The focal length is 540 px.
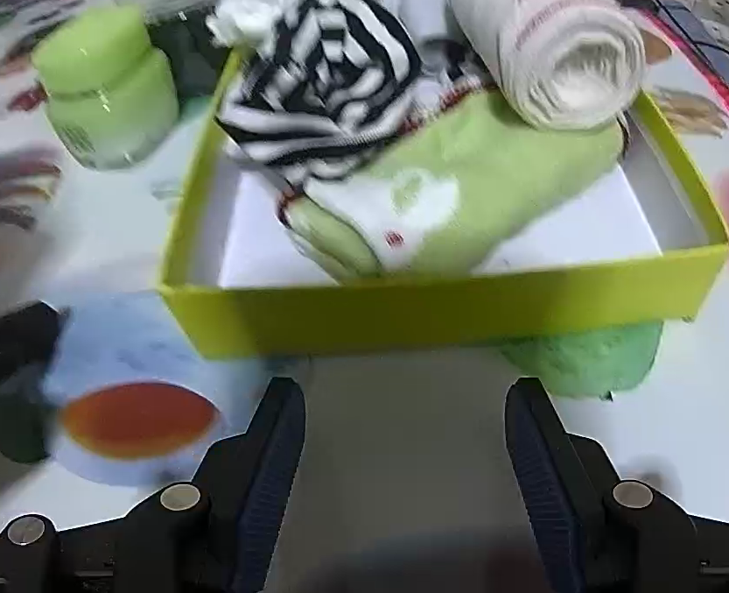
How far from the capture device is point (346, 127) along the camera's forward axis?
0.439 ft

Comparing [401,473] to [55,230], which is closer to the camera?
[401,473]

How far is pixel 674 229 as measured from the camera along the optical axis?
0.474 ft

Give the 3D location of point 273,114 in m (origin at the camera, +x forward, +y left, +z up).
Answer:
(0.133, 0.024, 0.047)

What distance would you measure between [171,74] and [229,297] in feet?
0.472

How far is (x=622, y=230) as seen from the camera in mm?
160

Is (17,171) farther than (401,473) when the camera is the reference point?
Yes

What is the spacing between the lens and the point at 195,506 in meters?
0.076

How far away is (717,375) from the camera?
127mm

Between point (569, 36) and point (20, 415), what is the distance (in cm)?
19.6

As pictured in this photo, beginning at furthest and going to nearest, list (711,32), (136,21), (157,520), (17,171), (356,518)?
(711,32) → (17,171) → (136,21) → (356,518) → (157,520)

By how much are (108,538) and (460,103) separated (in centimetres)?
13.9

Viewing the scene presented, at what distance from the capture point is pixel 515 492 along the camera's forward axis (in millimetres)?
119

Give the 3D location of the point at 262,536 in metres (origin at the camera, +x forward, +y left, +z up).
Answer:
(0.081, 0.017, -0.039)

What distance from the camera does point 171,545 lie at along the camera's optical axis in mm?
69

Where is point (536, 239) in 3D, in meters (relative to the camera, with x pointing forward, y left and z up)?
(0.160, -0.053, 0.017)

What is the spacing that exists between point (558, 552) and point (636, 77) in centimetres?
13.0

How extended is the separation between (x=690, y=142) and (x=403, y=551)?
7.48 inches

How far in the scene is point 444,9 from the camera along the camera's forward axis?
171 mm

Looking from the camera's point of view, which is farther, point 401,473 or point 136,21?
point 136,21

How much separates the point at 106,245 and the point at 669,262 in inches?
7.31

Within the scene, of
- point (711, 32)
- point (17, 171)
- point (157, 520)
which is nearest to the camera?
point (157, 520)

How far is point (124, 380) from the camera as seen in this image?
0.150 meters
